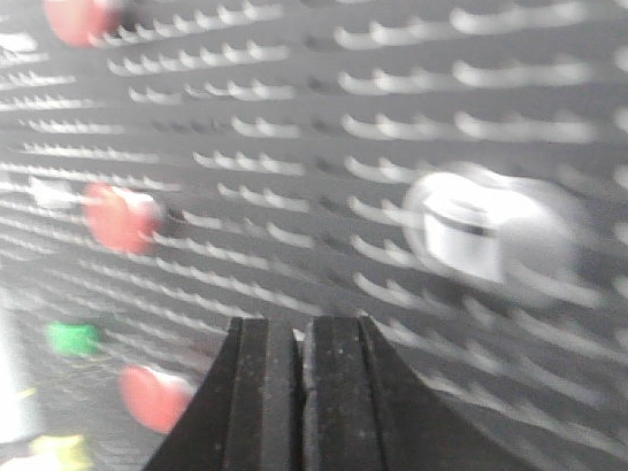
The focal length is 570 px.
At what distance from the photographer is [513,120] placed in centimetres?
17.6

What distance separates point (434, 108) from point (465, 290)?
0.065 metres

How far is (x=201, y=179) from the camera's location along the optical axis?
28.8 cm

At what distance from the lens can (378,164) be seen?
0.698 ft

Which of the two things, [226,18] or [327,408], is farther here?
[226,18]

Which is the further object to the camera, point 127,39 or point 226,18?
point 127,39

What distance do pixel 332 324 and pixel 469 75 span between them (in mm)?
110

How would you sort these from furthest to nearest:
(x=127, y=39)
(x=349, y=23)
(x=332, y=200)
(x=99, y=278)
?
(x=99, y=278) > (x=127, y=39) > (x=332, y=200) > (x=349, y=23)

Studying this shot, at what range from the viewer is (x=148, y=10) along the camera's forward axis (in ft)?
0.895

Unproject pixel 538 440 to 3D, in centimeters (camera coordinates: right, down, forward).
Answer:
(7.6, 7.0, 20.2)

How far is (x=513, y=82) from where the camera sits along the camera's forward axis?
0.567 feet

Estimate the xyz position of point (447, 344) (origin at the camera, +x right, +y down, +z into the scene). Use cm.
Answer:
(4.9, 4.0, 21.5)

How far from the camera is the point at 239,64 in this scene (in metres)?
0.245

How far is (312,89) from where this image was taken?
8.78 inches

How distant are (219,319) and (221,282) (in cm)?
2.4

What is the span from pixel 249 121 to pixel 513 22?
0.401ft

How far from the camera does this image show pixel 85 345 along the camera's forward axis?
0.454 meters

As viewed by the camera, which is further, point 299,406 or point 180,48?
point 180,48

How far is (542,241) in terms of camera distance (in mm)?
177

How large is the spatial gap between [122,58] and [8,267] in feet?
1.072

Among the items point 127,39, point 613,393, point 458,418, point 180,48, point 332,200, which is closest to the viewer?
point 458,418

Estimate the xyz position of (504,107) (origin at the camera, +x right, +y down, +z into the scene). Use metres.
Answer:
(0.059, -0.040, 0.177)

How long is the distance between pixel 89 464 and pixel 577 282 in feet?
1.641
